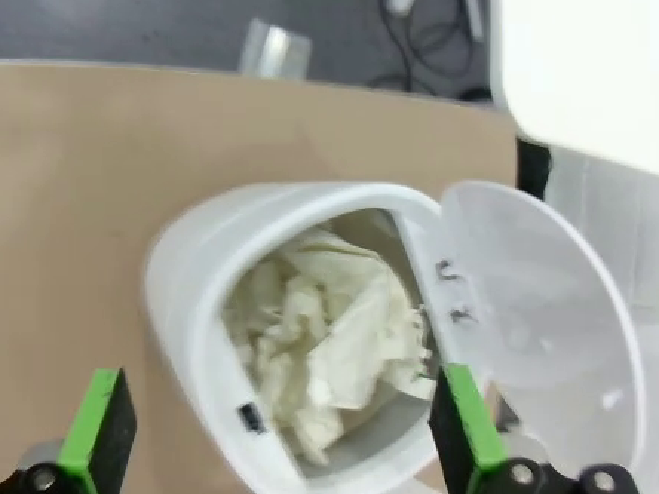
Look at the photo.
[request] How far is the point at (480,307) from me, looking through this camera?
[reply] 0.22 meters
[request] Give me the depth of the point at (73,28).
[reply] 1.00 meters
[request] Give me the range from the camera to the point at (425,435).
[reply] 0.24 meters
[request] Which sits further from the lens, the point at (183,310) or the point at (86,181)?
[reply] the point at (86,181)
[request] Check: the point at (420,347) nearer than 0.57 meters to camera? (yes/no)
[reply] yes
